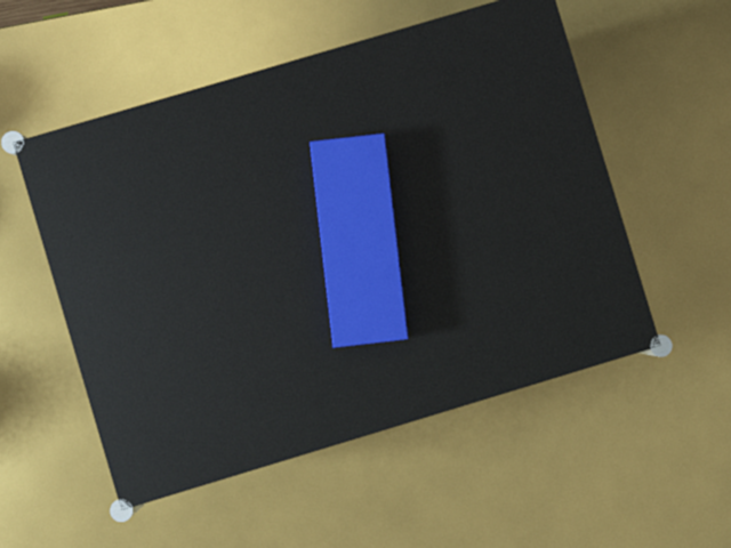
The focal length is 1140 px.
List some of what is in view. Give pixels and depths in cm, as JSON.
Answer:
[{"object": "block", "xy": [359, 240], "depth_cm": 78.7}]

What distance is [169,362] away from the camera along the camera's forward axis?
0.820 meters

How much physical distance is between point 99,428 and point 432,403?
238 millimetres

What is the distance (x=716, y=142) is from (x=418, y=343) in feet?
1.505

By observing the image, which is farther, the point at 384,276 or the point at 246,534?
the point at 246,534

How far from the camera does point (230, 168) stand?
2.702ft

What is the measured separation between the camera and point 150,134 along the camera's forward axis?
0.824 meters

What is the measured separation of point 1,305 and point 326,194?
461mm

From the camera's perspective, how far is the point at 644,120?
111.1 cm

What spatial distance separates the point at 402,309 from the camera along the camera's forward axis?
785mm

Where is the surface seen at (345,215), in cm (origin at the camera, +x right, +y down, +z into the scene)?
(-1.4, -4.1, 78.7)

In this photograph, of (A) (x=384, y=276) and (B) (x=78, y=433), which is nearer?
(A) (x=384, y=276)

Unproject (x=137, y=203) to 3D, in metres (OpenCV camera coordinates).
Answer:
(-0.163, -0.050, 0.823)

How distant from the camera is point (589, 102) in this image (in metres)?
1.111

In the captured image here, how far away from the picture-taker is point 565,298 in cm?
82.1

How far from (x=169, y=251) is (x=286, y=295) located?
8.9 centimetres

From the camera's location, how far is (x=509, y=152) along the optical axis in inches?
32.43
